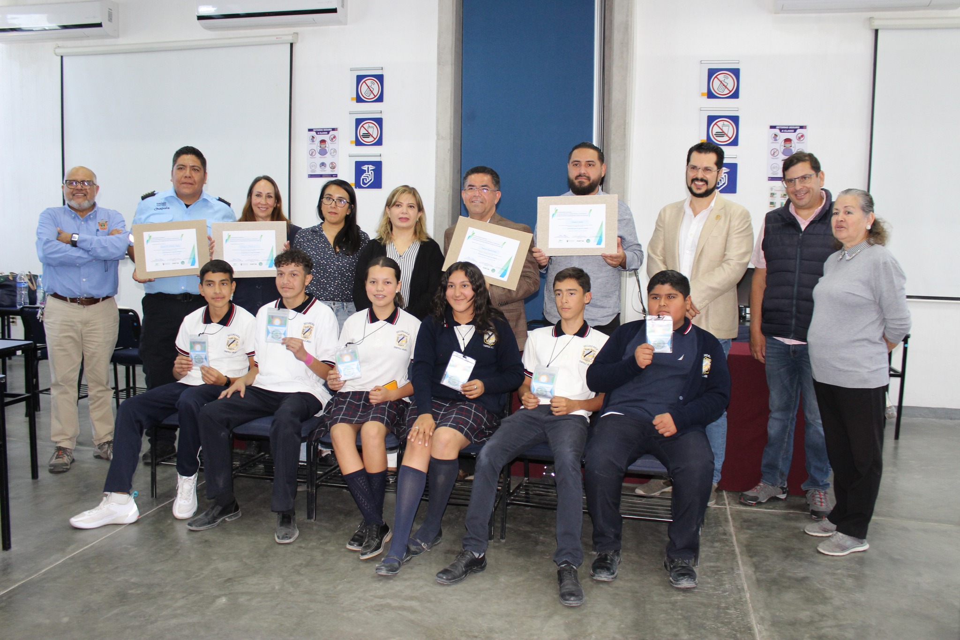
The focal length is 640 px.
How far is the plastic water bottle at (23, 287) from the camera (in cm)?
560.5
